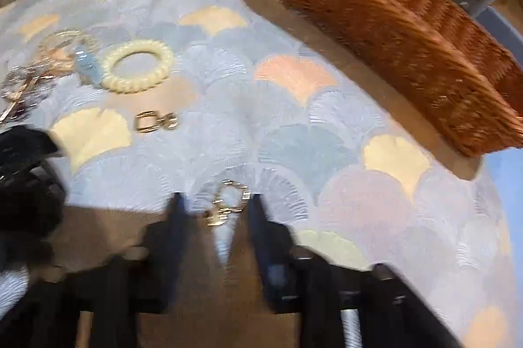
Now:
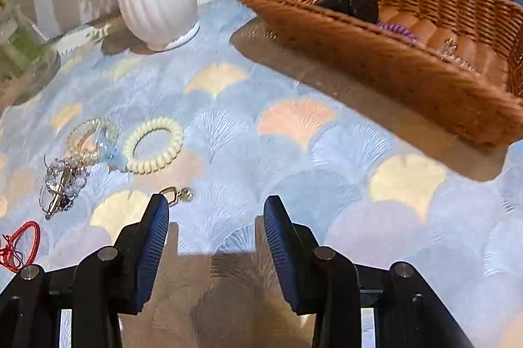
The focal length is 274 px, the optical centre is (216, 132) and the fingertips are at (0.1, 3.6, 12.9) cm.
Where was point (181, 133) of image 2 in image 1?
[172, 59]
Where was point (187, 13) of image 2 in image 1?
out of view
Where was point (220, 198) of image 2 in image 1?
[210, 132]
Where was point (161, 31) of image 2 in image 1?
out of view
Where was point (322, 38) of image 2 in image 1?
[338, 6]
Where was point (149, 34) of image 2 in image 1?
out of view
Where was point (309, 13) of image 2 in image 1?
out of view
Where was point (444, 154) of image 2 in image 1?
[431, 145]
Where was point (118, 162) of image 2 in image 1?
[94, 74]
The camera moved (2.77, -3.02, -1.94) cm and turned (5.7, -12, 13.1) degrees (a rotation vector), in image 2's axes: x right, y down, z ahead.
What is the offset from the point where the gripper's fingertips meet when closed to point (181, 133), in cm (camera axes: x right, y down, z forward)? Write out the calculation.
In image 1: (172, 59)
Lens distortion: small
Corrected for the turn = (172, 59) rotated by (-5.7, 12, -13.1) degrees = (218, 93)
Parallax in y = 93 - 133 = -40 px
Pixels from centre = 93 - 132 = -39 px
Depth = (focal length × move down - pixels from centre × move ahead) / parallax = (274 × (-3.02) - (-39) × (-1.94)) / (-40) = (-827.48 - 75.66) / (-40) = -903.14 / (-40) = 22.6 cm
Right of the camera = (x - centre x) × depth / focal length = (181 - 216) × 22.6 / 274 = -2.9 cm
Down from the camera = (y - centre y) × depth / focal length = (133 - 132) × 22.6 / 274 = 0.1 cm
Offset = (right, down, depth) - fingertips = (-2.9, 0.1, 22.6) - (0.1, 3.6, 12.9) = (-3.0, -3.5, 9.7) cm
Would closing now pinch that exact spot? no
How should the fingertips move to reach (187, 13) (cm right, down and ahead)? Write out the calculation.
In image 1: out of view, so can't triangulate
Depth ≈ 30.0 cm
Right of the camera ≈ -3.5 cm
Down from the camera ≈ -14.1 cm
Offset = (right, down, depth) - fingertips = (-3.5, -14.1, 30.0) - (0.1, 3.6, 12.9) = (-3.6, -17.7, 17.1) cm
Would closing now pinch that exact spot? no
